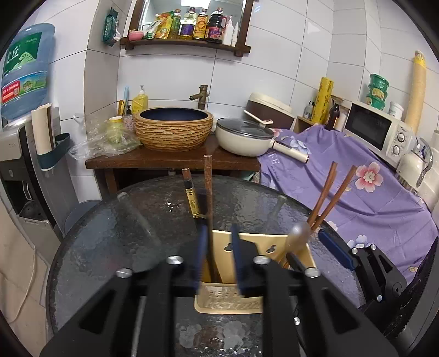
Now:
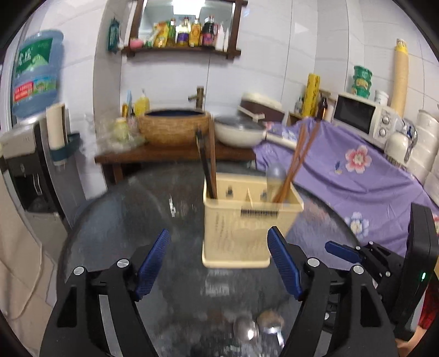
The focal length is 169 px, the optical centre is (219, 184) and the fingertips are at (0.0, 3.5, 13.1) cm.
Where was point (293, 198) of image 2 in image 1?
[308, 258]
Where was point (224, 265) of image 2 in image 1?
[218, 311]
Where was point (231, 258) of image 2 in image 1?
[227, 308]
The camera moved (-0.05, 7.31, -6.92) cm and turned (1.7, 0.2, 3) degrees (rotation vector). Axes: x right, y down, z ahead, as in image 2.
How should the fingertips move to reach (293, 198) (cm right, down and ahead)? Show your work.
Same point in image 1: (308, 258)
Lens distortion: too large to triangulate
Estimated depth ≈ 24.7 cm
Right of the camera ≈ 11.7 cm
Down from the camera ≈ 2.2 cm
From the fingertips = (right, down, depth) - fingertips = (11.7, 2.2, 24.7) - (0.0, 3.5, 13.1) = (11.7, -1.3, 11.6) cm
If I closed now, would that point be between the fingertips? no
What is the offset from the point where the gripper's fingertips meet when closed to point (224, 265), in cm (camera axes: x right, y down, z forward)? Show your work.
Same point in image 1: (218, 311)
Lens distortion: too large to triangulate
Estimated depth ≈ 29.0 cm
Right of the camera ≈ 0.9 cm
Down from the camera ≈ 15.0 cm
From the fingertips = (right, down, depth) - fingertips = (0.9, 15.0, 29.0) - (0.0, 3.5, 13.1) = (0.9, 11.5, 15.9) cm
If I closed now, would that point be between the fingertips? no
